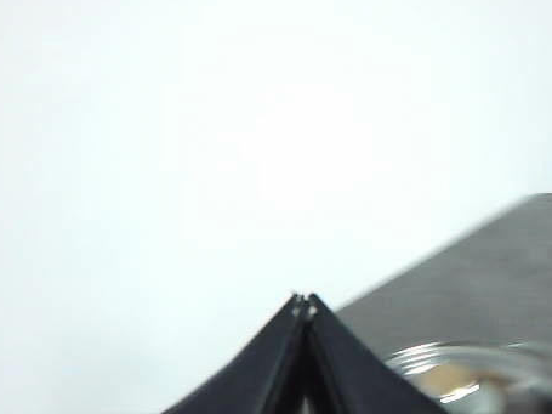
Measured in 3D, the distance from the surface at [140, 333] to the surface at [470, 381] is 459 millimeters.
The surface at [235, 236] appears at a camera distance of 816 millimeters.
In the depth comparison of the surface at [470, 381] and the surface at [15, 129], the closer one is the surface at [470, 381].
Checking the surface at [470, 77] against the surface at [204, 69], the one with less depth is the surface at [204, 69].
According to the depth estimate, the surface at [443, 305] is 850 millimeters from the camera.
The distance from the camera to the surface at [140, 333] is 782 millimeters.
